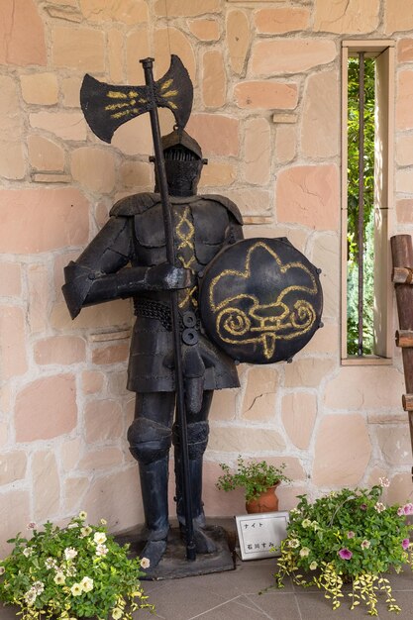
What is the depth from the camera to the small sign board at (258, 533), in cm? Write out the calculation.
Edge pixels: (235, 522), (288, 522)
Physical span across the view ≈ 20.3 cm
Apparent span = 288 - 235 = 53 px
Focal length ≈ 760 px
Distance = focal length * physical span / apparent span = 760 * 20.3 / 53 = 291.1 cm
